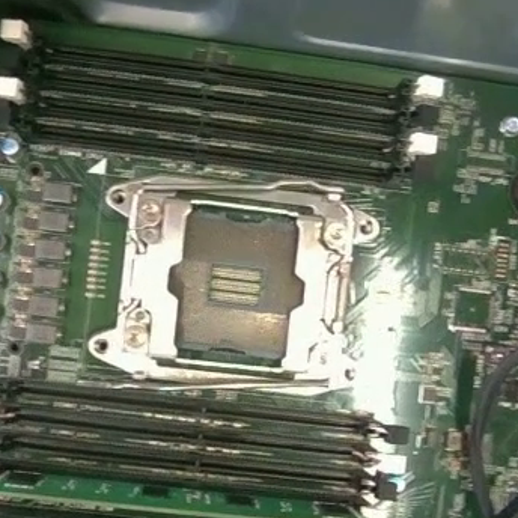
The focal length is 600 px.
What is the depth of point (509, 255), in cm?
23.0
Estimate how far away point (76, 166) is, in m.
0.223
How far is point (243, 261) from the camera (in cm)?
22.3
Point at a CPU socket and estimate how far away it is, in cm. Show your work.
Location: (235, 274)
Edge pixels: (123, 269), (346, 295)
Apparent size = sqrt((346 - 123)**2 + (295 - 269)**2) = 225 px
True size ~ 8.4 cm
Distance = focal length * true size / apparent size = 600 * 8.4 / 225 = 22.4 cm
